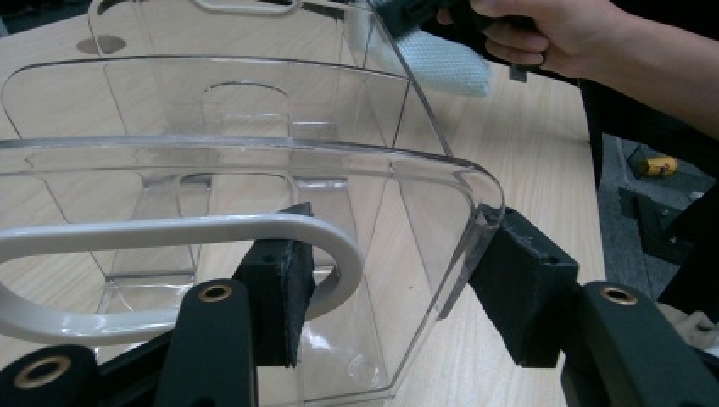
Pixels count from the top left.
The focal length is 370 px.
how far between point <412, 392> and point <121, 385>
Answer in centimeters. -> Around 15.1cm.
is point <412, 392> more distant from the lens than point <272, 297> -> Yes.
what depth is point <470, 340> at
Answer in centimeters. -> Around 20.5cm.
